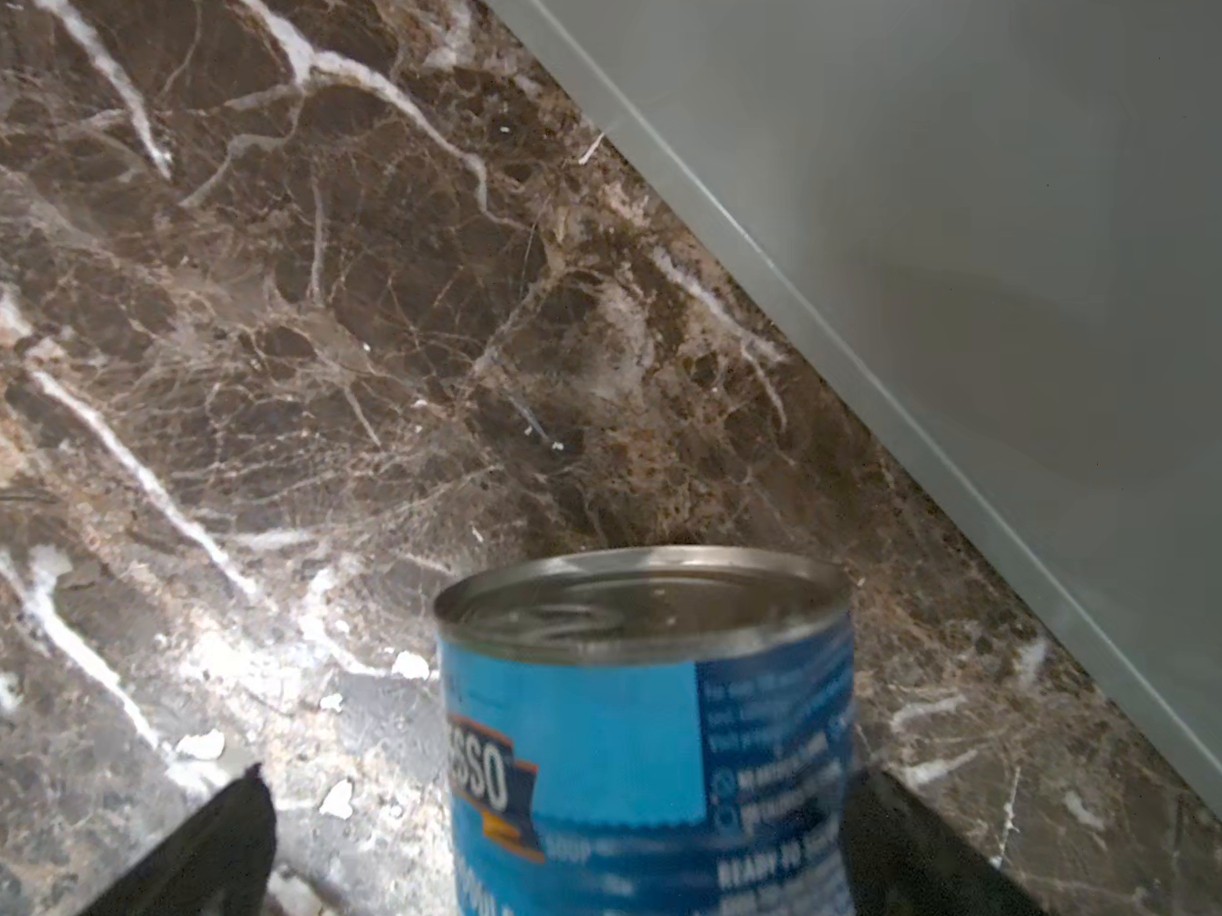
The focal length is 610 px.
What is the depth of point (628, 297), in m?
0.174
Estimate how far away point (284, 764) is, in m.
0.168
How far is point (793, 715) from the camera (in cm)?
9.6
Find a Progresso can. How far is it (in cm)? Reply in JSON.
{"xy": [649, 678], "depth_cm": 9.3}
